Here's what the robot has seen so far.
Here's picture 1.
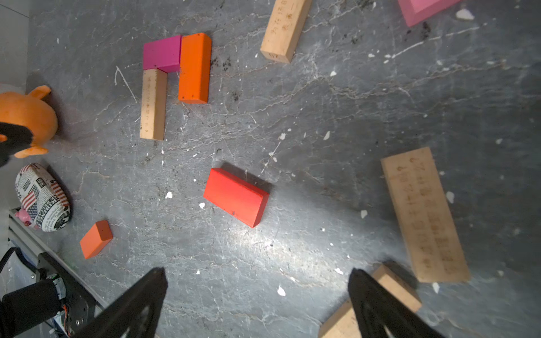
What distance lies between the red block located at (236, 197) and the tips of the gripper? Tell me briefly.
85 mm.
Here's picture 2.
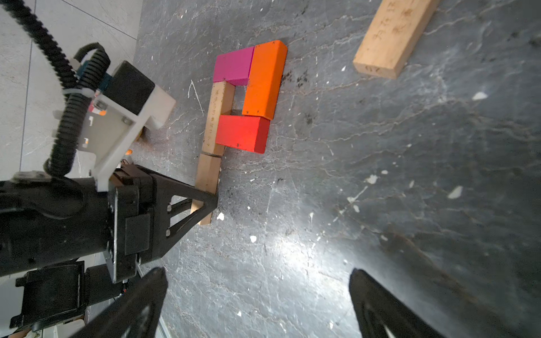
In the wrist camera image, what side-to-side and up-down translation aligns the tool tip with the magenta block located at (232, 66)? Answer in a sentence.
It needs 31 mm left and 90 mm up.
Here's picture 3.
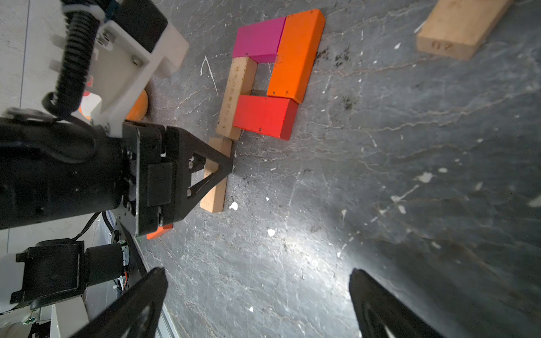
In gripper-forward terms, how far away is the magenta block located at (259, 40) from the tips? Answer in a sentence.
That'd be 144 mm.
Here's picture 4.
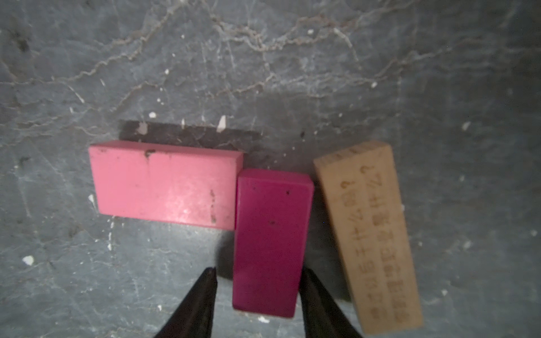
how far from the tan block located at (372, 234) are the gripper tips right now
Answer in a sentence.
The gap is 55 mm.
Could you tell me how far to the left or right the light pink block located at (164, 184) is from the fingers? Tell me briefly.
39 mm left, approximately.
